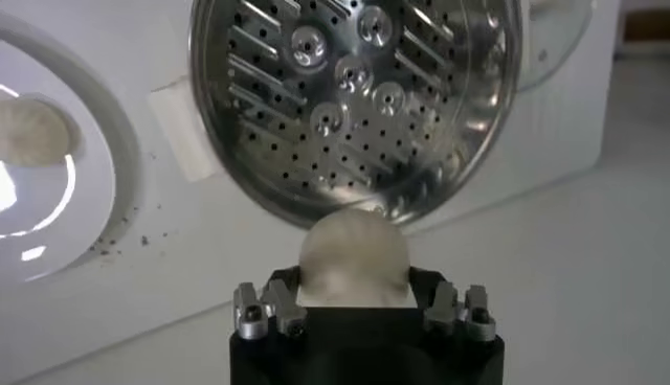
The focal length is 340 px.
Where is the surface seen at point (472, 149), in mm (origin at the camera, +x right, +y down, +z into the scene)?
(137, -46, 350)

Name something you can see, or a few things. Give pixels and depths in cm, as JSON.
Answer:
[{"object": "bun", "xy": [354, 256], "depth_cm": 22.8}]

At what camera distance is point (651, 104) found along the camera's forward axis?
919 millimetres

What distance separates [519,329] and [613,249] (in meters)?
0.211

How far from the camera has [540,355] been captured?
382mm

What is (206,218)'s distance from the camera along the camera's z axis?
1.691ft

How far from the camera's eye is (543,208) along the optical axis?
619mm

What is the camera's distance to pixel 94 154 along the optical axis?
0.427 m

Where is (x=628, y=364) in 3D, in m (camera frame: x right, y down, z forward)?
(0.299, 0.176, 0.352)

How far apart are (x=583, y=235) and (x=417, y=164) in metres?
0.336

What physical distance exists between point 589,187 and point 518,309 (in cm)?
35.3

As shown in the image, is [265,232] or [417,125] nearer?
[417,125]

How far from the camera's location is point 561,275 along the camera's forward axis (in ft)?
1.560

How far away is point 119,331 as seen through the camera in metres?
0.541

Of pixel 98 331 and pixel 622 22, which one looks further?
pixel 622 22

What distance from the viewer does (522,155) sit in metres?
0.644

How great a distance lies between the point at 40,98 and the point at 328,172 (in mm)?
346
